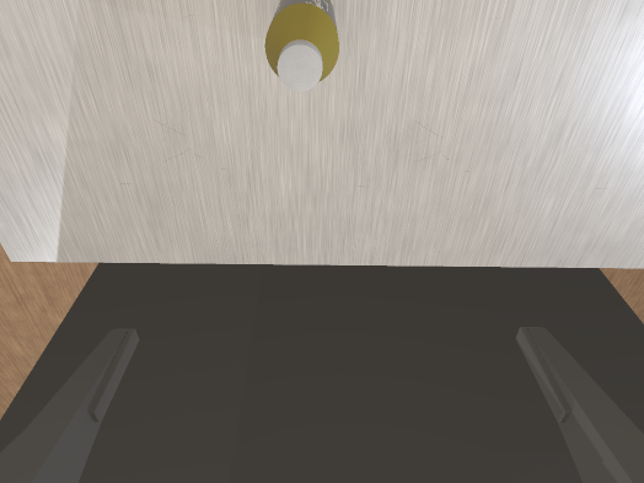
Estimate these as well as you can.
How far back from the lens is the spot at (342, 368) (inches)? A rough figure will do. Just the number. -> 27
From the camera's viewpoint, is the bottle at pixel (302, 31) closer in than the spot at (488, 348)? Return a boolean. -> true
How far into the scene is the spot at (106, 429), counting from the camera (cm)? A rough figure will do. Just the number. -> 60
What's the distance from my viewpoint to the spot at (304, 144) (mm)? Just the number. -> 491
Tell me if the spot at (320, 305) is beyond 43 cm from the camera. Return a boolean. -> true
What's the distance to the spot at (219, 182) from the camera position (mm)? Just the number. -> 522
